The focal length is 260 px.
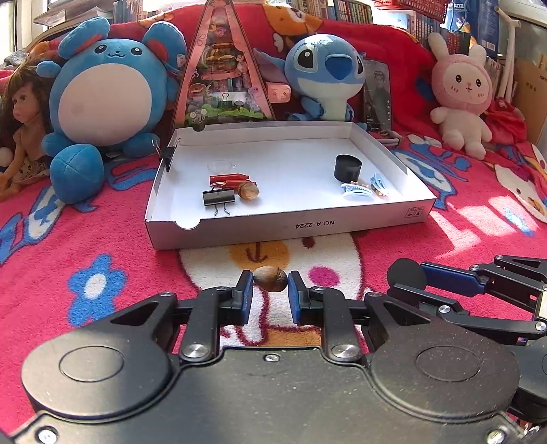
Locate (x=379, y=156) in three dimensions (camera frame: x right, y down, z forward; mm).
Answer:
(160, -87, 348)

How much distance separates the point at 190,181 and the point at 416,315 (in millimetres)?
281

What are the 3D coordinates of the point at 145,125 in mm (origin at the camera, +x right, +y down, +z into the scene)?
(-192, -137, 339)

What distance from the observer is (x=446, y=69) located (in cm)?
41.1

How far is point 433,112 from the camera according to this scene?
482 millimetres

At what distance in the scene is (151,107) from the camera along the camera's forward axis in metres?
0.328

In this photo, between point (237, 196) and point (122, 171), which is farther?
point (122, 171)

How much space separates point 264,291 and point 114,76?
338 millimetres

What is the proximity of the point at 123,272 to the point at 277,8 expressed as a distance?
0.501m

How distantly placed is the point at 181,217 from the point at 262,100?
0.232m

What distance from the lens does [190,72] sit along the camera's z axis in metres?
0.325

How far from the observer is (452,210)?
286mm

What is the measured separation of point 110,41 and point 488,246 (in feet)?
1.975

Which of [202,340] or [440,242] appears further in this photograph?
[440,242]

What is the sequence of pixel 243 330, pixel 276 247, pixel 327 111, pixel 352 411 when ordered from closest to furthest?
1. pixel 352 411
2. pixel 243 330
3. pixel 276 247
4. pixel 327 111

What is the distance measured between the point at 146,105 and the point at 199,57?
0.344 ft

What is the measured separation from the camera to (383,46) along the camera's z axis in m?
0.435

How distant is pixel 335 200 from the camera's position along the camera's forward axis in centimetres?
28.6

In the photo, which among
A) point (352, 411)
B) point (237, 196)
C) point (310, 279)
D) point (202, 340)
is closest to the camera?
point (352, 411)

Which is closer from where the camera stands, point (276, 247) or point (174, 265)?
point (174, 265)

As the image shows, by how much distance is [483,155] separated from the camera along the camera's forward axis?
1.384ft

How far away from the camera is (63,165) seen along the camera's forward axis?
22.5cm

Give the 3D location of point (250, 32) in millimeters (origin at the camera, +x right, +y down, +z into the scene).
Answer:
(-40, -344, 389)
